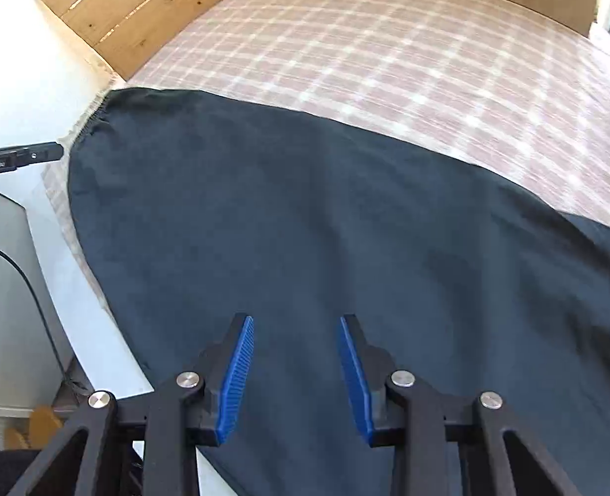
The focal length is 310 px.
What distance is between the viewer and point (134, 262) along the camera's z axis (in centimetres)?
29.0

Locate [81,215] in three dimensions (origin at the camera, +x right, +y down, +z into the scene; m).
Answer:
(-0.308, -0.043, 0.336)

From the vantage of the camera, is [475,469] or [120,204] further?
[120,204]

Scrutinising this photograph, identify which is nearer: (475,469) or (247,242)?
(475,469)

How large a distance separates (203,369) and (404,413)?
0.060 metres

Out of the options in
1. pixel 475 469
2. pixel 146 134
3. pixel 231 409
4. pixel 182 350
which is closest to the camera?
pixel 475 469

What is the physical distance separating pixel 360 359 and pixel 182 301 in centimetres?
21.5

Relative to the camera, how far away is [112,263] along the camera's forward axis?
0.297 m

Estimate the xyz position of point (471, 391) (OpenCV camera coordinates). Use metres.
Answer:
(0.123, 0.105, 0.180)

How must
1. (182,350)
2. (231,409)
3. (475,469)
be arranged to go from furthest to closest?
(182,350), (231,409), (475,469)

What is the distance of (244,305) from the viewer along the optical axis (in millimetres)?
247

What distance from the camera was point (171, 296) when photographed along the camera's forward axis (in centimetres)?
26.6

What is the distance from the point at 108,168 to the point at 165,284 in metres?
0.214

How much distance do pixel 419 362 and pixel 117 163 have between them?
0.421m

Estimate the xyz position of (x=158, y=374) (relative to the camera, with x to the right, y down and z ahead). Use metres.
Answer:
(-0.136, 0.119, 0.244)

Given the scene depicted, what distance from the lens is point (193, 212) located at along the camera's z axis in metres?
0.291

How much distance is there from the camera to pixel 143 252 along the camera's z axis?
29.1cm

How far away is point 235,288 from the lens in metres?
0.255

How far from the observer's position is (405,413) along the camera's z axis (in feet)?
0.228

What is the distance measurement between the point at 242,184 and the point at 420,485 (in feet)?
0.926

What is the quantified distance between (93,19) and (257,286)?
54.0cm

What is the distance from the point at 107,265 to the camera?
0.298 m

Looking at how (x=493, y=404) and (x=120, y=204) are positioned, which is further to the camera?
(x=120, y=204)
